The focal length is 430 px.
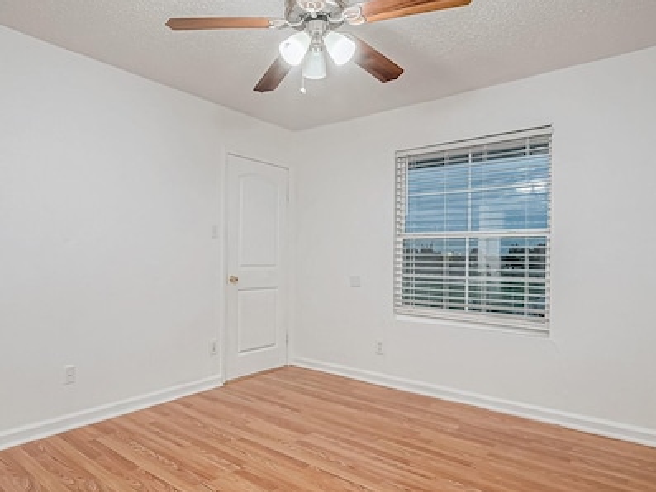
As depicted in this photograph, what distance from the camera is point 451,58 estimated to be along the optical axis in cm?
301

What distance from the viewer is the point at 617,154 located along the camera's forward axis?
297cm

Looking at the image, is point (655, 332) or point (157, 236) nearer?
point (655, 332)

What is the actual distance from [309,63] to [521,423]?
2808mm

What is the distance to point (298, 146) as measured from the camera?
466 cm

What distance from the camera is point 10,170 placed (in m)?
2.55

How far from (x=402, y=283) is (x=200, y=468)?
235 centimetres

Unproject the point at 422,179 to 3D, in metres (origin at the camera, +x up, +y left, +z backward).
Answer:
(0.60, -0.83, -3.93)

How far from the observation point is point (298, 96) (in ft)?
12.0

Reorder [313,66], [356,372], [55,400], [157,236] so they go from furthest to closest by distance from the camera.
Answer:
[356,372]
[157,236]
[55,400]
[313,66]

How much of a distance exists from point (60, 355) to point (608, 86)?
412 centimetres

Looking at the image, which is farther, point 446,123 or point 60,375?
point 446,123

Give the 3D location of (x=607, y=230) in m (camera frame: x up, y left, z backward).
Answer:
(0.10, -1.87, -2.99)

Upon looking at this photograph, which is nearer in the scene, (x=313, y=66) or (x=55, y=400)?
(x=313, y=66)

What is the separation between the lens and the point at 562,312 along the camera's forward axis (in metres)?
3.13

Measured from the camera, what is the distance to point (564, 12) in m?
2.47

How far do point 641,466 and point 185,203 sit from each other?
3.58 meters

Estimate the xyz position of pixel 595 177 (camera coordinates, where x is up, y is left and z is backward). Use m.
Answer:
(0.46, -1.82, -3.05)

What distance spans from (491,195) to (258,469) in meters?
2.67

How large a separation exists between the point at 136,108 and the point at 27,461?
8.15 feet

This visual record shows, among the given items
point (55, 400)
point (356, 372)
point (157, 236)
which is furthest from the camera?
point (356, 372)

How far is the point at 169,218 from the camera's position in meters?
3.45

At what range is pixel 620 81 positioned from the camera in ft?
9.78
